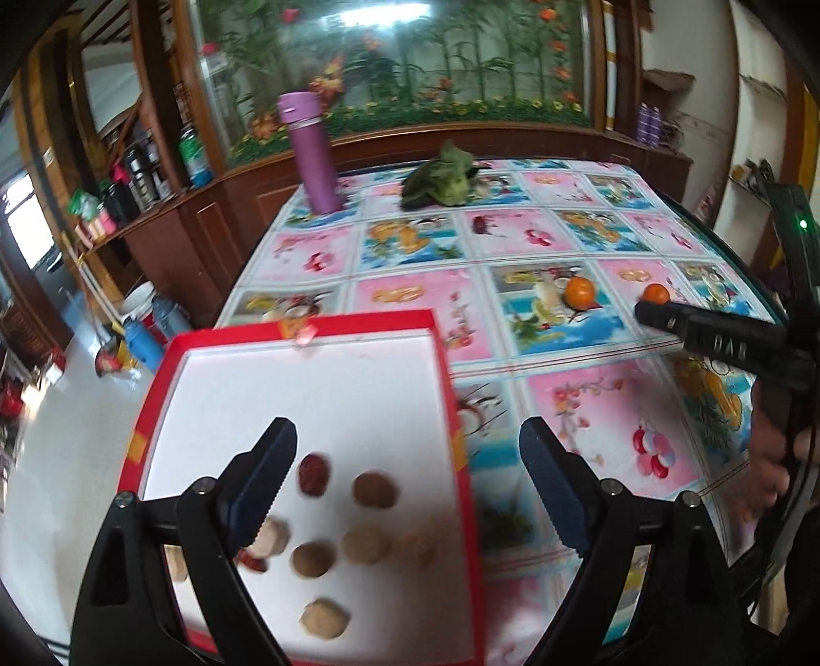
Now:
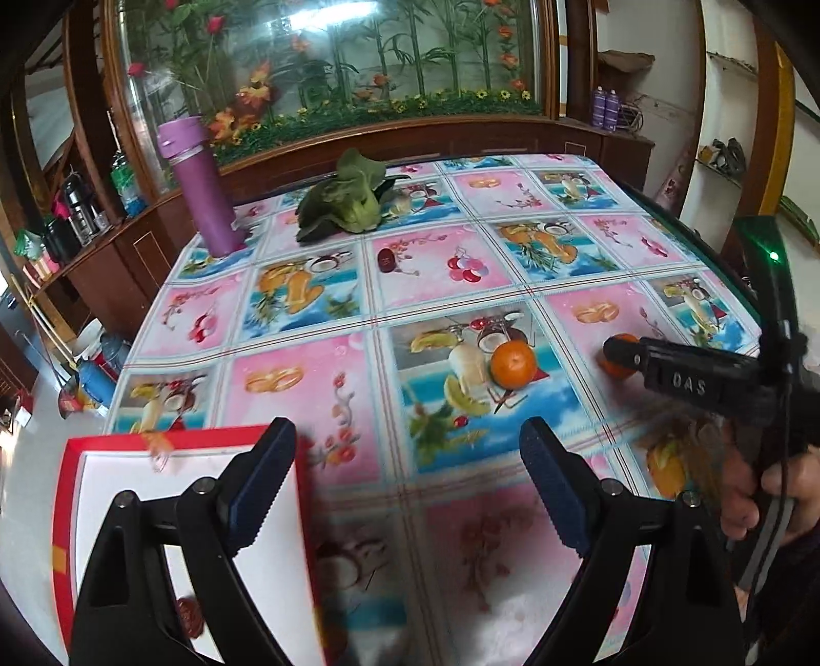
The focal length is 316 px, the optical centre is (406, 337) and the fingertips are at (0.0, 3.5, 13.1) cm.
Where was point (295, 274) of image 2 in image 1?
[403, 229]
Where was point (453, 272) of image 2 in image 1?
[530, 238]
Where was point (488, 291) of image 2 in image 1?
[557, 252]
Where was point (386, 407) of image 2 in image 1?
[492, 314]
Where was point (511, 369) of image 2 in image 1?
[580, 292]
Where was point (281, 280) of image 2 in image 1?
[390, 232]
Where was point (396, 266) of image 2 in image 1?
[486, 230]
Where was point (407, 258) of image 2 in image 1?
[494, 226]
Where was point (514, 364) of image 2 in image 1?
[582, 290]
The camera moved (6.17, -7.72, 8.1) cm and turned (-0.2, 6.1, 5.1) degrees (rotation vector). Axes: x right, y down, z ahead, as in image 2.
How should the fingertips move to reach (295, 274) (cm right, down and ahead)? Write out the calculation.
Match in image 1: (403, 229)
Lens distortion: too large to triangulate
Depth ≈ 33.6 cm
Right of the camera ≈ -12.5 cm
Down from the camera ≈ -7.2 cm
Offset = (right, down, depth) - fingertips = (-12.5, -7.2, 33.6) - (0.0, 3.5, 13.1) = (-12.5, -10.7, 20.5) cm
Between the fingers? no
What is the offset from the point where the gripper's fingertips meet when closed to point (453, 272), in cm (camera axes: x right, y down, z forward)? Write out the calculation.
Match in image 1: (530, 238)
Lens distortion: too large to triangulate
Depth ≈ 30.6 cm
Right of the camera ≈ 4.6 cm
Down from the camera ≈ -6.5 cm
Offset = (right, down, depth) - fingertips = (4.6, -6.5, 30.6) - (0.0, 3.5, 13.1) = (4.6, -10.0, 17.5) cm
Between the fingers? no
